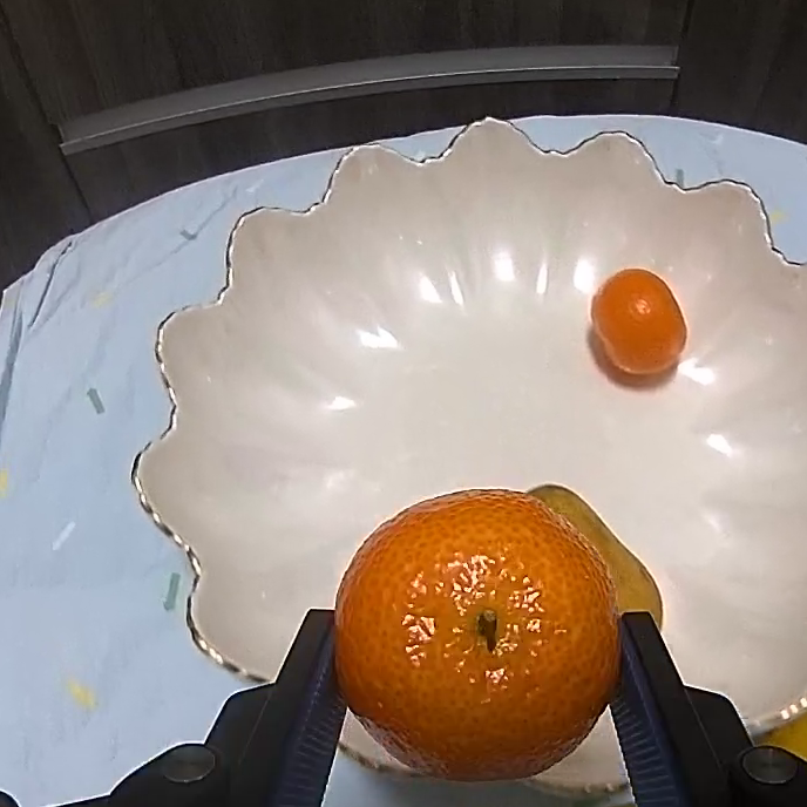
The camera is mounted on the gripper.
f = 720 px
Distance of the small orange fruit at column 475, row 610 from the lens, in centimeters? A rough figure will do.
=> ~10 cm.
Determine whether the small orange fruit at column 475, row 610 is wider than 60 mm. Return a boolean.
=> False
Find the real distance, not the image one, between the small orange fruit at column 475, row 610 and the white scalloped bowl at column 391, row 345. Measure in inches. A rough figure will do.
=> ~10 in.
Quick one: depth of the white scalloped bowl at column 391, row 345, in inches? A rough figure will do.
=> ~13 in.
